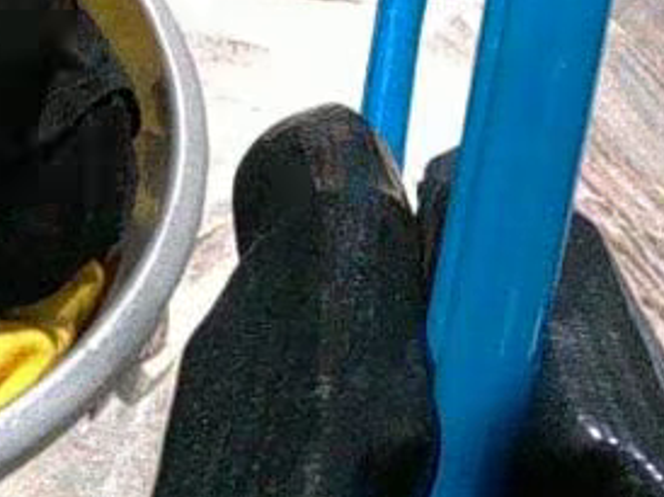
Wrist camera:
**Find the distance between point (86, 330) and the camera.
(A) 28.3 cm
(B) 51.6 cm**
A

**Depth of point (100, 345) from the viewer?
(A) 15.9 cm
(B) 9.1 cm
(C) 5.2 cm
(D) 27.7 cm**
D

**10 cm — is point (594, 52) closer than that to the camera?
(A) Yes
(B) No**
A

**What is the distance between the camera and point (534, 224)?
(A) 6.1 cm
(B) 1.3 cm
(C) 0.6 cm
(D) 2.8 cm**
A

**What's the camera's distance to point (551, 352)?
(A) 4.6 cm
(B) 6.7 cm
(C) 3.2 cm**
B

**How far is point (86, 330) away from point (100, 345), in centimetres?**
0.9 cm

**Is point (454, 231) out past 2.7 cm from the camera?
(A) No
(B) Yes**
B

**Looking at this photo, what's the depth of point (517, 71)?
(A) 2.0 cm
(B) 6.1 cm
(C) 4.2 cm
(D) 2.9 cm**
B

